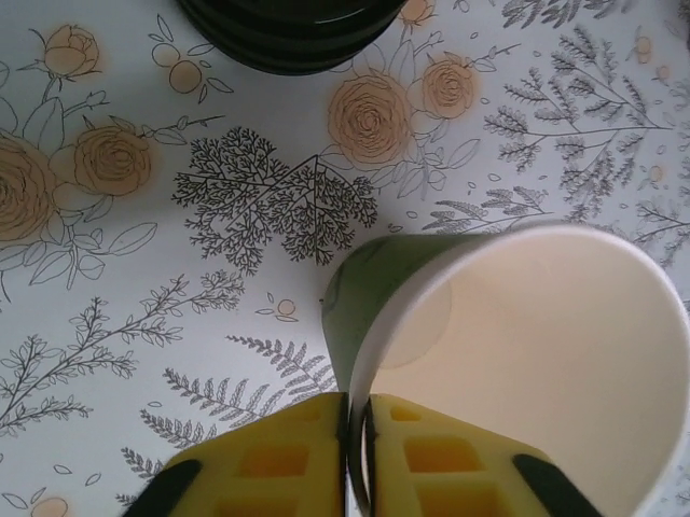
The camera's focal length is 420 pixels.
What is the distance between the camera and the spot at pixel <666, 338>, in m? about 0.107m
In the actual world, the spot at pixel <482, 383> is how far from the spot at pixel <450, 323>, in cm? about 2.9cm
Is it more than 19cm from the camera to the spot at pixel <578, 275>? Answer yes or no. no
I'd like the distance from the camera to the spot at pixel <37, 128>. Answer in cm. about 15.2cm
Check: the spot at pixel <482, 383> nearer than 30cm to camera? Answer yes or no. yes
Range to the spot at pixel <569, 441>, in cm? about 12.7cm
